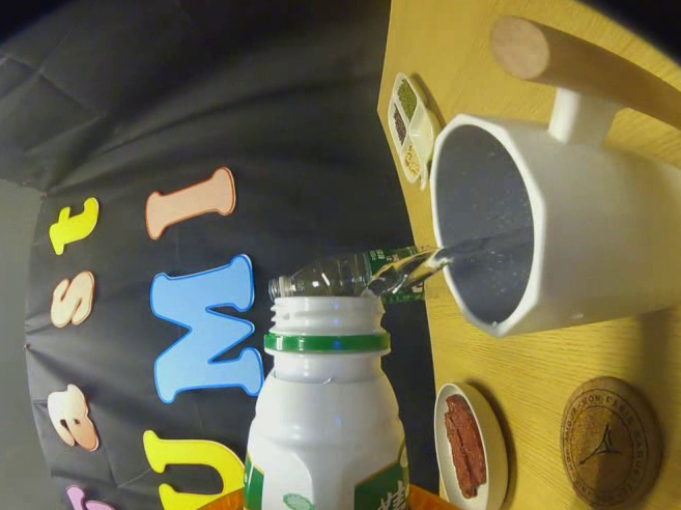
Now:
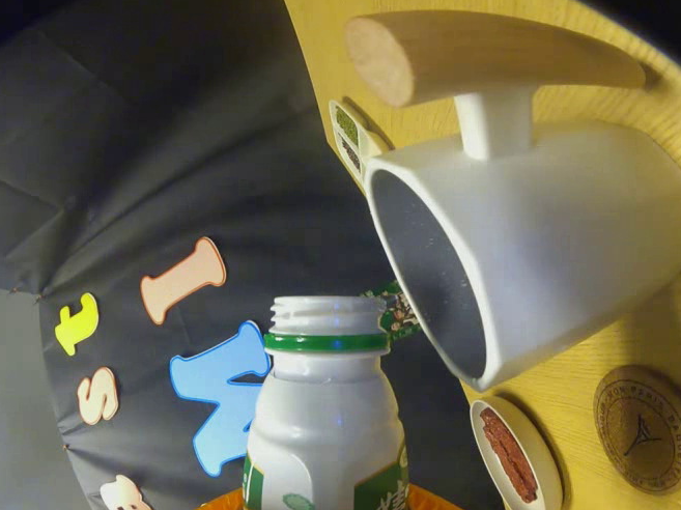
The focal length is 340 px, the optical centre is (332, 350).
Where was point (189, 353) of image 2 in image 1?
[175, 273]
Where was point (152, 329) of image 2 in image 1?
[146, 243]
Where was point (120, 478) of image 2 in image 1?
[71, 388]
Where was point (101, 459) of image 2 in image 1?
[56, 365]
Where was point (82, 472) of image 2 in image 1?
[35, 376]
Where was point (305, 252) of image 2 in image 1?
[320, 203]
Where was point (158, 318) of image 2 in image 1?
[154, 234]
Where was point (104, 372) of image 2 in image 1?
[85, 276]
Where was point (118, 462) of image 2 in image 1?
[74, 371]
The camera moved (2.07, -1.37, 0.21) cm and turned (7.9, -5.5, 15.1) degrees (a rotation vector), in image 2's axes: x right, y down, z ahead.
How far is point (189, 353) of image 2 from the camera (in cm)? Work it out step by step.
In image 1: (175, 273)
Lens distortion: too large to triangulate
Estimated depth ≈ 80.2 cm
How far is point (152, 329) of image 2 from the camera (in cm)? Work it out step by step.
In image 1: (146, 243)
Lens distortion: too large to triangulate
Estimated depth ≈ 82.9 cm
